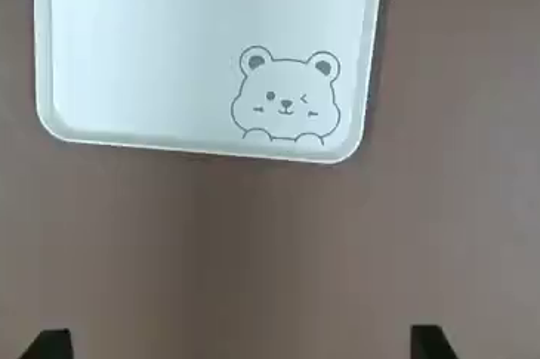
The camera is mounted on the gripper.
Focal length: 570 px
Left/right offset of the tray at 159,37 with respect to the end effector? Report lengths in mm. Count right as positive. Answer: -103
Is the gripper going to be short of the tray at 159,37 even after moving 200 mm in the direction it points? Answer: yes
